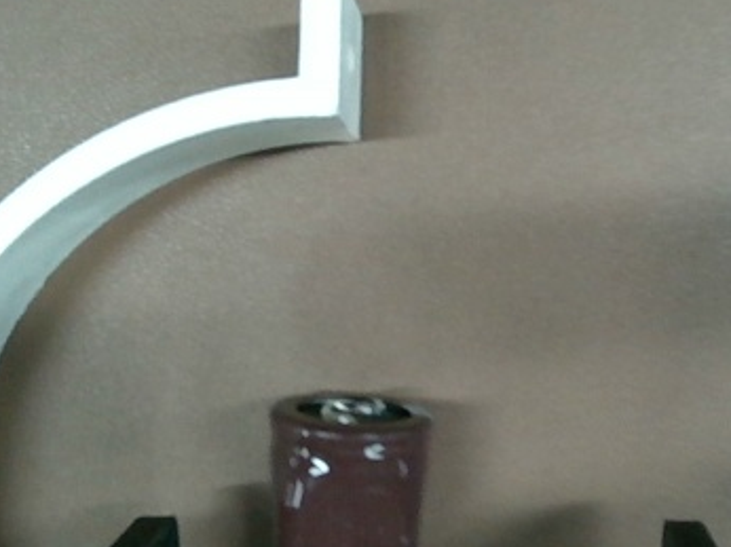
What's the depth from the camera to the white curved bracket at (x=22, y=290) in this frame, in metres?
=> Roughly 0.164 metres
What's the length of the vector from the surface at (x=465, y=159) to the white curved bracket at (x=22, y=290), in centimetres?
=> Roughly 8.8 centimetres
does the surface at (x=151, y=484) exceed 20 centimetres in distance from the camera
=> Nope
